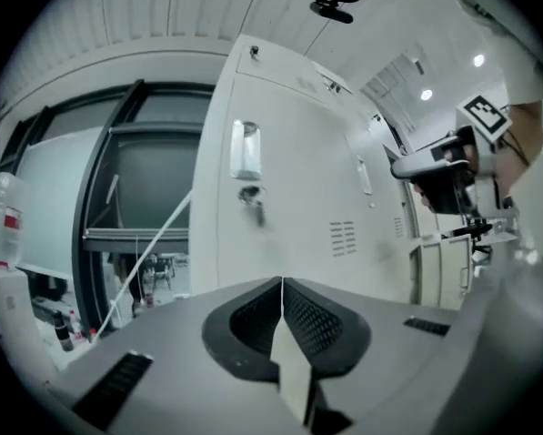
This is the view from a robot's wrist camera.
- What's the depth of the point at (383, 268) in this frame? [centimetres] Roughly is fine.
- Maybe 26 cm.
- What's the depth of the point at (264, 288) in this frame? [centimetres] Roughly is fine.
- Maybe 9 cm.
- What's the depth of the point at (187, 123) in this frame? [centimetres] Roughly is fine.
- Maybe 82 cm.
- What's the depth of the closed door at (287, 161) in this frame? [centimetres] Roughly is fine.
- Maybe 21 cm.
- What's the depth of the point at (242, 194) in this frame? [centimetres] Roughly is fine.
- Maybe 17 cm.
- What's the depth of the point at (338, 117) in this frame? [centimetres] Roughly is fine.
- Maybe 32 cm.
